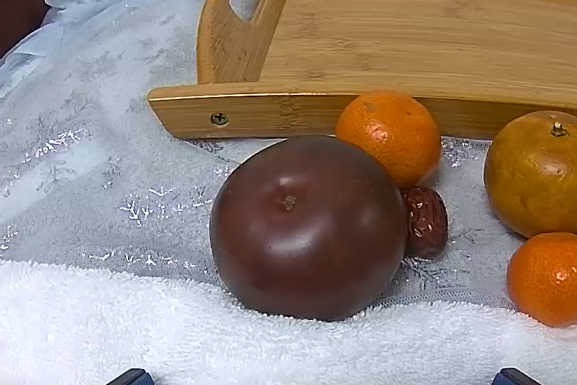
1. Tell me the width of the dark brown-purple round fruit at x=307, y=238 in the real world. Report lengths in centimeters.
approx. 6.4 centimeters
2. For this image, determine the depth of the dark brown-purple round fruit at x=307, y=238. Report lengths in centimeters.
approx. 15.3 centimeters
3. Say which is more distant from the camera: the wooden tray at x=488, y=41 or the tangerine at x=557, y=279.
the wooden tray
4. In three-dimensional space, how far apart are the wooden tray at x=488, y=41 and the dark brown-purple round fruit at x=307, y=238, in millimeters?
approx. 218 millimeters
